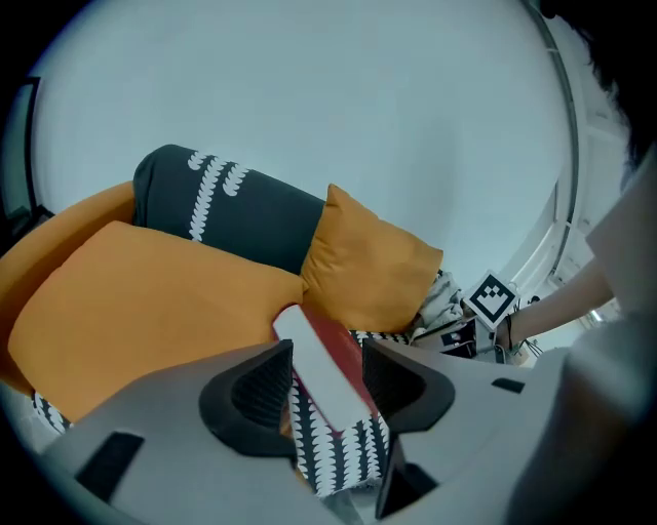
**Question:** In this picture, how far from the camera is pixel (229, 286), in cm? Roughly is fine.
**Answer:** I'd say 21cm.

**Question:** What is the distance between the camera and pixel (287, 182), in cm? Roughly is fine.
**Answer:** 43cm from the camera.

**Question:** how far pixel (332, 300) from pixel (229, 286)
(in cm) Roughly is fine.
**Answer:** About 26cm apart.

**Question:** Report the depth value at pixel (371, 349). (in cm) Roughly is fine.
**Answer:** Estimated at 8cm.

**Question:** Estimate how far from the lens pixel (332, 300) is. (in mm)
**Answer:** It's roughly 403mm from the lens.

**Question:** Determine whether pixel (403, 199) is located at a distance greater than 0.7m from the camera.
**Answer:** no

